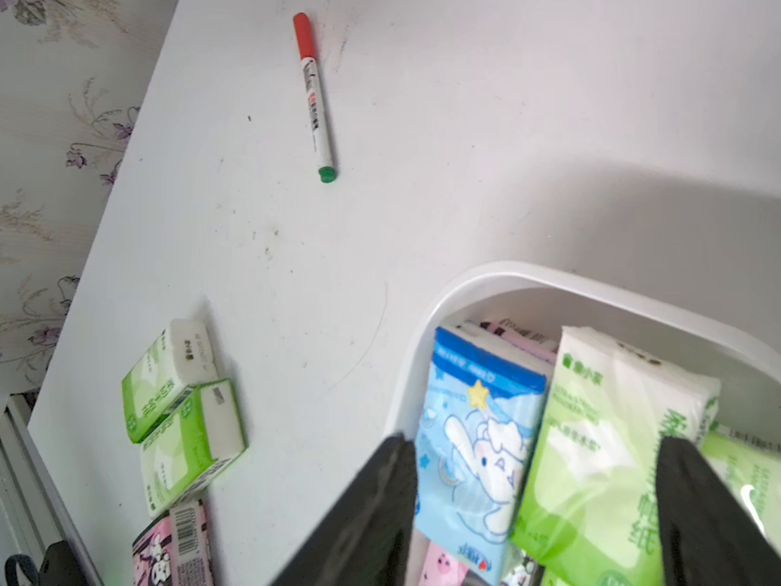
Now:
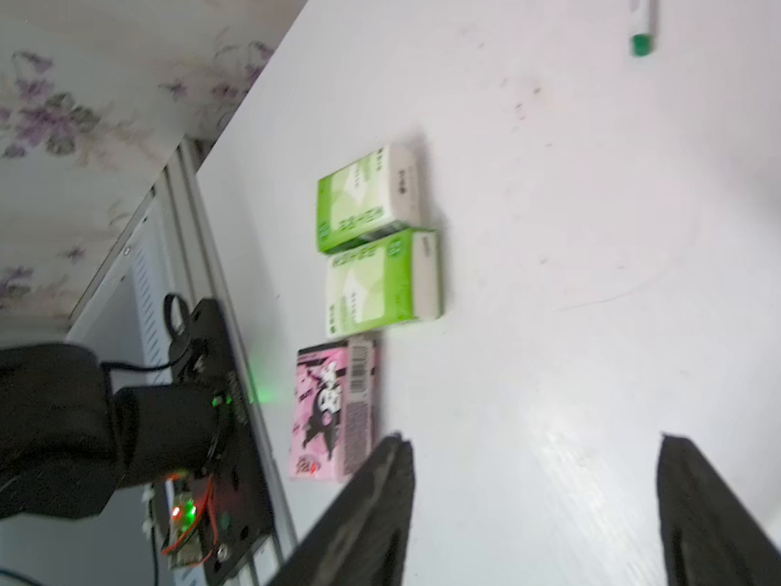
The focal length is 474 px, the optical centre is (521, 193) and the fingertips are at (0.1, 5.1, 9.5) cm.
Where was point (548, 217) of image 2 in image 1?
[301, 328]
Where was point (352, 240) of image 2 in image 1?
[158, 419]
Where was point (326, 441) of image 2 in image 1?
out of view
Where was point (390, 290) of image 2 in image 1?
[188, 446]
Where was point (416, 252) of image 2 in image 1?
[207, 404]
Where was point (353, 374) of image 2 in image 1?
[181, 537]
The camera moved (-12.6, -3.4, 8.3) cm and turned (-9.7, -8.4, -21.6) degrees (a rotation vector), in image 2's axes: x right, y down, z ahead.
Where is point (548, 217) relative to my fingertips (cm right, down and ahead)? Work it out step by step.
In image 1: (301, 328)
Lens distortion: small
Without the rotation = (301, 328) rotated by (9.7, 8.4, 21.6) degrees = (366, 171)
Shift in x = 366 - 548 = -182 px
Pixels from centre = 366 - 521 = -155 px
Depth = (focal length * move right - pixels from centre * move ahead) / shift = (474 * (-12.6) - (-155) * 8.3) / (-182) = (-5972.4 - (-1286.5)) / (-182) = -4685.9 / (-182) = 25.7 cm
Right of the camera = (x - centre x) * depth / focal length = (548 - 521) * 25.7 / 474 = 1.5 cm
Down from the camera = (y - centre y) * depth / focal length = (217 - 193) * 25.7 / 474 = 1.3 cm
From the fingertips = (right, down, depth) - fingertips = (1.5, 1.3, 25.7) - (0.1, 5.1, 9.5) = (1.4, -3.8, 16.2) cm
Between the fingers? no
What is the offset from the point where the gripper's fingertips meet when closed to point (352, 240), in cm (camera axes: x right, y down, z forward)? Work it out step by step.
In image 1: (158, 419)
Lens distortion: small
Without the rotation = (158, 419) rotated by (9.7, 8.4, 21.6) degrees = (233, 198)
Shift in x = 233 - 352 = -119 px
Pixels from centre = 233 - 521 = -288 px
Depth = (focal length * move right - pixels from centre * move ahead) / shift = (474 * (-12.6) - (-288) * 8.3) / (-119) = (-5972.4 - (-2390.4)) / (-119) = -3582 / (-119) = 30.1 cm
Right of the camera ≈ -10.7 cm
Down from the camera ≈ 2.8 cm
From the fingertips = (right, down, depth) - fingertips = (-10.7, 2.8, 30.1) - (0.1, 5.1, 9.5) = (-10.8, -2.3, 20.6) cm
Between the fingers? no
